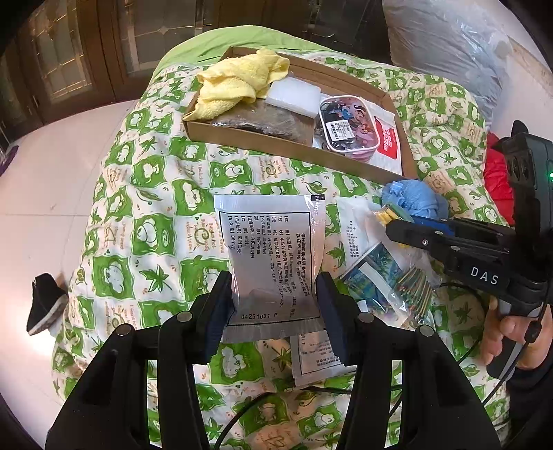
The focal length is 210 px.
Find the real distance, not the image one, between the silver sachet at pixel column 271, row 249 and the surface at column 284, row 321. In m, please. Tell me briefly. That's roughly 0.040 m.
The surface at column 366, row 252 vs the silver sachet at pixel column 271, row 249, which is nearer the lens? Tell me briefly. Looks like the silver sachet at pixel column 271, row 249.
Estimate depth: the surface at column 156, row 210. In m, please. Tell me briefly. The camera is 0.168 m from the surface at column 156, row 210.
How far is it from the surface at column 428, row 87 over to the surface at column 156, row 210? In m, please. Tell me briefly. It comes to 0.489 m.
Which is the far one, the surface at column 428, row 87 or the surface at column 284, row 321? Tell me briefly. The surface at column 428, row 87.
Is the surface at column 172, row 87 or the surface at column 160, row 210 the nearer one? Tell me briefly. The surface at column 160, row 210 is nearer the lens.
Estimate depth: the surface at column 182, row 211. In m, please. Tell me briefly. The depth is 0.185 m.
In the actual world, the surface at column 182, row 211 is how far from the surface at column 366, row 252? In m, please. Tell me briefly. That's roughly 0.190 m.
